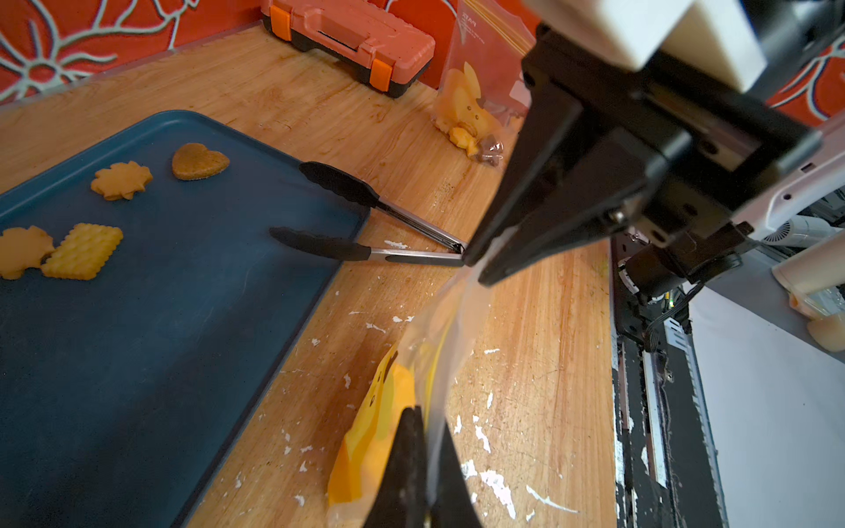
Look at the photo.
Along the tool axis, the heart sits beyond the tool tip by 268 millimeters.
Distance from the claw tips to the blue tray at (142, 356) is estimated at 254 millimeters.
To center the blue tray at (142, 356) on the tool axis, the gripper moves 217 millimeters to the left and 78 millimeters down.
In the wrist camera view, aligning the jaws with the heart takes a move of 250 millimeters to the left and 27 millimeters up.
